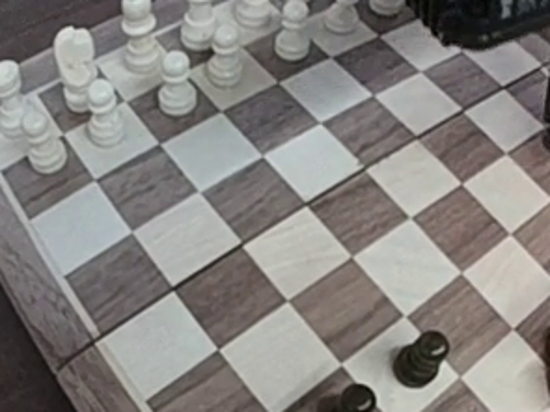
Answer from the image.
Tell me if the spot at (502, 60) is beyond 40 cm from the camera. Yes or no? no
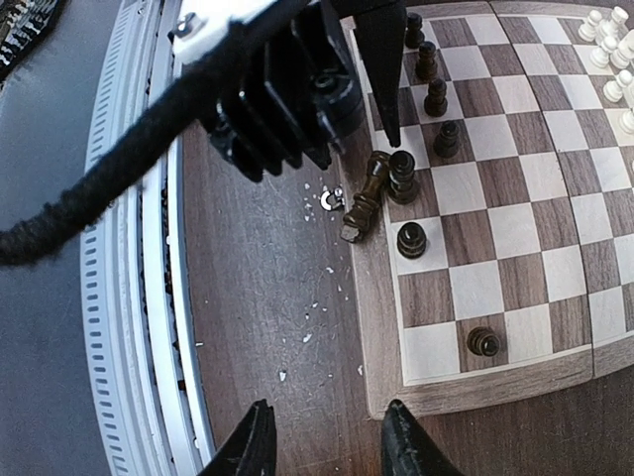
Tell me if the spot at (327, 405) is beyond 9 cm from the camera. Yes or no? yes
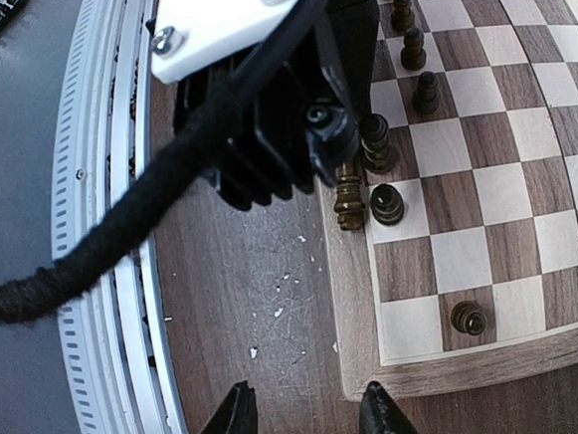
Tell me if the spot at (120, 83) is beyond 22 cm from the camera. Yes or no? yes
